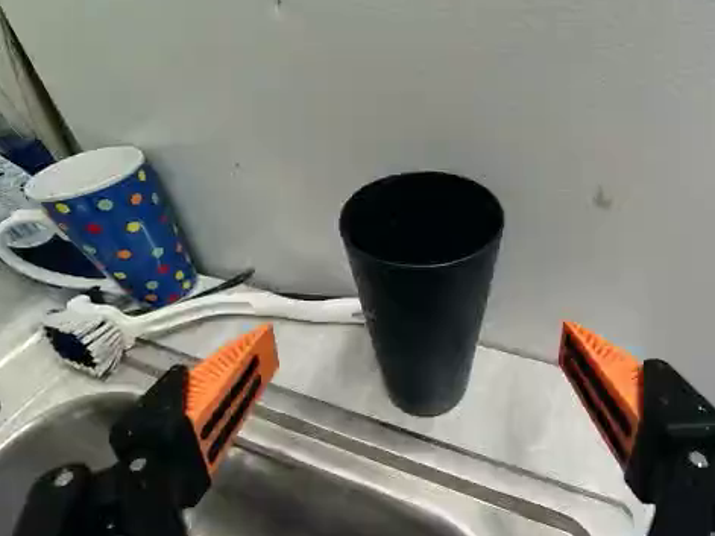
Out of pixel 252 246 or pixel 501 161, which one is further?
pixel 252 246

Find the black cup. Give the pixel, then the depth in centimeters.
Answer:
(422, 290), 17.2 centimeters

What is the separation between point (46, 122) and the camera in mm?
407

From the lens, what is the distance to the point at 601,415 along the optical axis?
0.431 ft

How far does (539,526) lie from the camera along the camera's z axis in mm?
216

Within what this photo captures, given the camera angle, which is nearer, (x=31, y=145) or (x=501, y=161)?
(x=501, y=161)

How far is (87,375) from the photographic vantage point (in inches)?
14.15

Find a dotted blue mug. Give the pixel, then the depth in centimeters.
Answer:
(134, 239), 35.2 centimeters

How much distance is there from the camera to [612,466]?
23.0cm

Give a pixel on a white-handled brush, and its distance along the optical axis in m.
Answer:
(242, 310), 0.373 m

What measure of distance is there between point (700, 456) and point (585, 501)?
163mm

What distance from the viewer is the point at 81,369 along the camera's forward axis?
36.4 centimetres

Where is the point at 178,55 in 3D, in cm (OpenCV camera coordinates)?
(-12.5, -15.0, 26.9)

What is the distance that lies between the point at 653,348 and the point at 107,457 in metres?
0.464

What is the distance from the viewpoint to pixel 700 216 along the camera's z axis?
16.9cm

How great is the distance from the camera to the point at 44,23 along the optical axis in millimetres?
312

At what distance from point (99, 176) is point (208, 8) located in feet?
0.587

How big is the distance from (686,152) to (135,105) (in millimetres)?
394

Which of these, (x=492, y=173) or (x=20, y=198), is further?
(x=20, y=198)

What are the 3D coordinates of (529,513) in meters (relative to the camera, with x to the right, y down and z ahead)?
(0.109, 0.157, 0.221)
